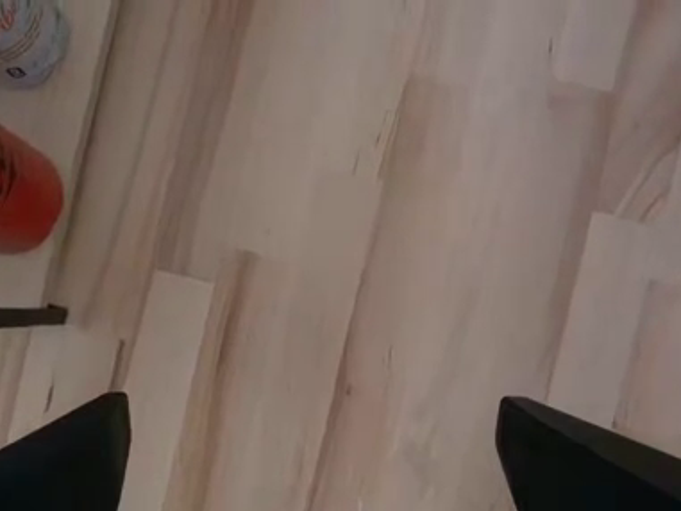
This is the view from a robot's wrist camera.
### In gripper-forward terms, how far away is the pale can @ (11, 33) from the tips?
22.5 centimeters

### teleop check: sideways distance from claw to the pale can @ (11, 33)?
left by 14.4 centimeters

